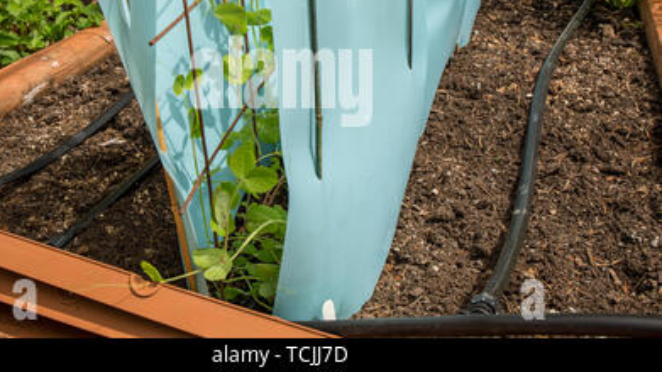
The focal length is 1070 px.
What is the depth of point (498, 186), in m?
1.74
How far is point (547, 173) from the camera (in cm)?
176.7
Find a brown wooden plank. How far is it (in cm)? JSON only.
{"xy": [122, 288], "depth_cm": 118.7}
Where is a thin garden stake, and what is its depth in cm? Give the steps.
Location: (175, 205)
Edges: (154, 100), (192, 289)
Span in the image = √((192 - 154)² + (289 - 100)²) = 193 px
Actual span ≈ 23.9 cm
Depth = focal length · actual span / span in the image = 1070 · 23.9 / 193 = 132.5 cm
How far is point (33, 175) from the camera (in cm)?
182.9
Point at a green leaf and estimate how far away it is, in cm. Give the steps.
Location: (224, 208)
Edges: (222, 235), (226, 183)
Span in the image = √((226 - 222)² + (235 - 183)²) = 52 px
Actual span ≈ 6.3 cm
Depth = focal length · actual span / span in the image = 1070 · 6.3 / 52 = 129.6 cm
